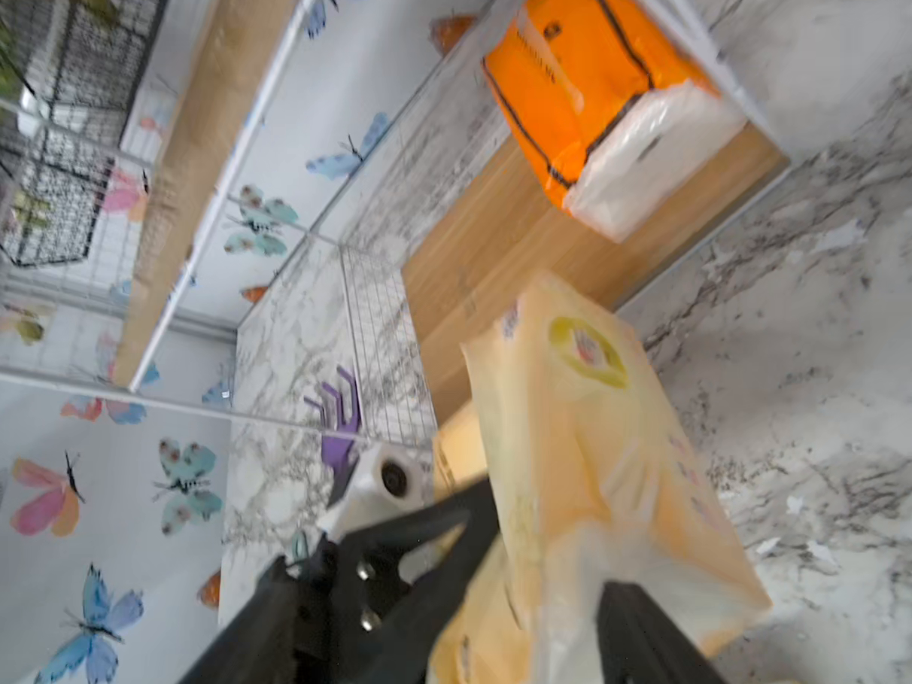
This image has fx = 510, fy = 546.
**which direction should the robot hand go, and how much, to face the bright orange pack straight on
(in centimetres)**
7.9 to the right, 9.1 up

